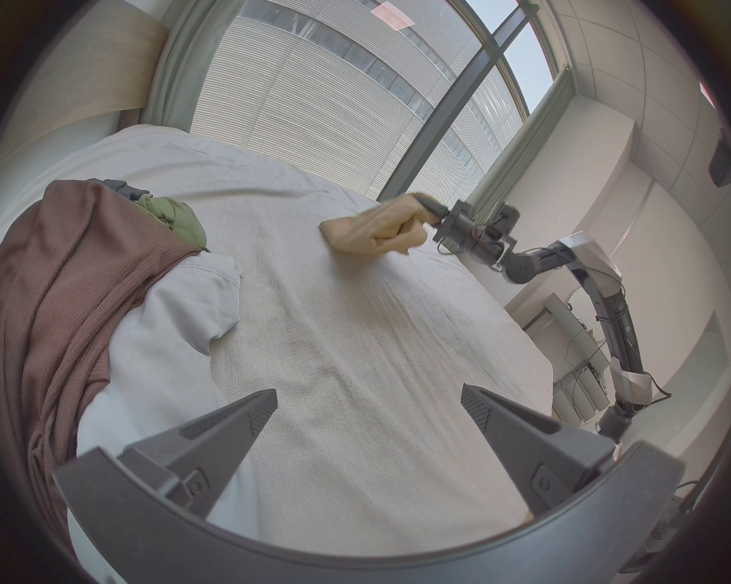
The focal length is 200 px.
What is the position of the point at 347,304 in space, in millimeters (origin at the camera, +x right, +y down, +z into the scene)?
(-28, 18, 308)

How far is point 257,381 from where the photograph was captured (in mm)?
158

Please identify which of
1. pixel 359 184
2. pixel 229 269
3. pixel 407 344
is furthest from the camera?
pixel 359 184

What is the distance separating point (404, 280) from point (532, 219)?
1.876m

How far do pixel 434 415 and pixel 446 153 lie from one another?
167.5 centimetres

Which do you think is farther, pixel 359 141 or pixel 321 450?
pixel 359 141

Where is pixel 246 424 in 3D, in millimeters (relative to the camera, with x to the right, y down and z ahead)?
(-47, 53, 62)

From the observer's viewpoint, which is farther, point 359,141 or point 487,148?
point 487,148

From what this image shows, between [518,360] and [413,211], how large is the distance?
59.5cm

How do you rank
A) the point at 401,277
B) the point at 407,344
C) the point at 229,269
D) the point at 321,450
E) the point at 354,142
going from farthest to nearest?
the point at 354,142 > the point at 401,277 > the point at 407,344 > the point at 229,269 > the point at 321,450

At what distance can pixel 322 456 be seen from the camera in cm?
13.7

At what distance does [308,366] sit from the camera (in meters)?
0.200

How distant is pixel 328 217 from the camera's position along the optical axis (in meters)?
0.531

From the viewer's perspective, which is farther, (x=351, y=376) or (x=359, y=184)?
(x=359, y=184)

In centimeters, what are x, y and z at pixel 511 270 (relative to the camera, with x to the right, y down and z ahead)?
(28.8, -4.4, 33.2)

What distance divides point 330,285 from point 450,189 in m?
1.693

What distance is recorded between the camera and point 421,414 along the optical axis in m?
0.222

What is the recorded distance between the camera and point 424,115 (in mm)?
1046

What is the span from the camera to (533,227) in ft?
4.723

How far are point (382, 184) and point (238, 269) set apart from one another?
1.373 metres

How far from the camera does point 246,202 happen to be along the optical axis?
0.362 metres

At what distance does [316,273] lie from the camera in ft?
1.051

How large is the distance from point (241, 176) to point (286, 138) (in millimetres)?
669
